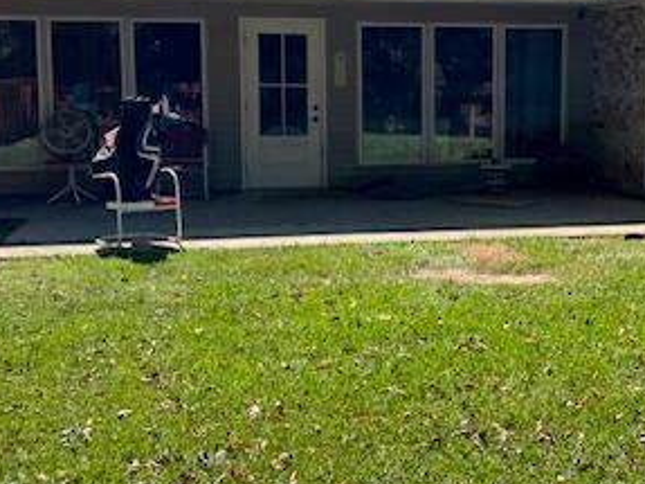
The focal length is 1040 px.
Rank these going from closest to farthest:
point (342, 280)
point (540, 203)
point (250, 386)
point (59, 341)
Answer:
point (250, 386)
point (59, 341)
point (342, 280)
point (540, 203)

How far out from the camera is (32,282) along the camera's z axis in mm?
7753

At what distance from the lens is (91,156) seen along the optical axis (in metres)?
12.7

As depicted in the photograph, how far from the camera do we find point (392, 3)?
1284cm

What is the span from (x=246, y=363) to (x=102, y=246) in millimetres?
4075

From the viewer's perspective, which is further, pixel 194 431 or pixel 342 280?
pixel 342 280

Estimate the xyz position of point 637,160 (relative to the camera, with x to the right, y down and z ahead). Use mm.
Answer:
(3829, -979, 12274)

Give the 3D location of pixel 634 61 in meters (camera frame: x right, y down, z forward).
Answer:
(3.79, -2.18, 12.17)

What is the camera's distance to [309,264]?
8223 millimetres

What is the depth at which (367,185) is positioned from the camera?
13.2 m

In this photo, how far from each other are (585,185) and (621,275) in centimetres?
628

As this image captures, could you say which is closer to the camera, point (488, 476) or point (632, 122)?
point (488, 476)

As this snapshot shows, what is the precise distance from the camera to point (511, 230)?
985cm

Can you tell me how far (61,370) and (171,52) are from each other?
7.97 meters

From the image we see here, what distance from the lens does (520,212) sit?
11.1 meters

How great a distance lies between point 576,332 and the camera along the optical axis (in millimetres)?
5875

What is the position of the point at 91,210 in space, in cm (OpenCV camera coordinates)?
(-252, -36, 1180)

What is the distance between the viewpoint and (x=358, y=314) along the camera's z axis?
21.2ft

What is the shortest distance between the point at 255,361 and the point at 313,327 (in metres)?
0.70

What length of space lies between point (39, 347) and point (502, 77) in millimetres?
8799

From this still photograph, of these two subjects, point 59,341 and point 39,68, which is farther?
point 39,68

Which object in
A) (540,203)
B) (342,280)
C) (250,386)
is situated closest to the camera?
(250,386)

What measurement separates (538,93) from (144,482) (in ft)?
34.1
